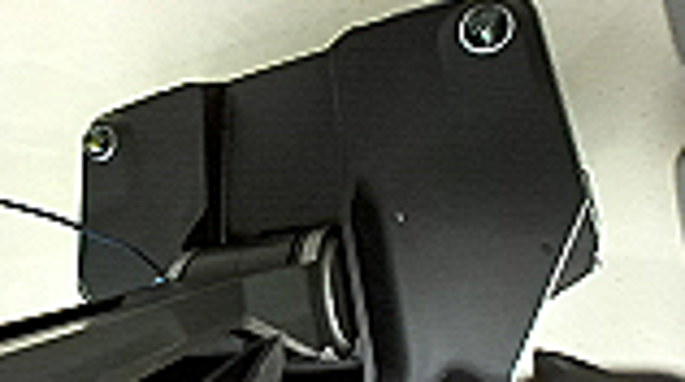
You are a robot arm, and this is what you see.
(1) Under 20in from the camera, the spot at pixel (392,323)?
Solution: Yes
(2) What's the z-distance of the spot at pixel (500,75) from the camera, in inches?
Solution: Approx. 15.6in
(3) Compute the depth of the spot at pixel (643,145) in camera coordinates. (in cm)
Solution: Approx. 58.6cm
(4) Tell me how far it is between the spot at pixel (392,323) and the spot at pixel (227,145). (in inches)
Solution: Approx. 12.7in
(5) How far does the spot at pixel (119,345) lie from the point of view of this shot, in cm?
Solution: Approx. 19.0cm
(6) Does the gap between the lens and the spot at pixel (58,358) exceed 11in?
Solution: No
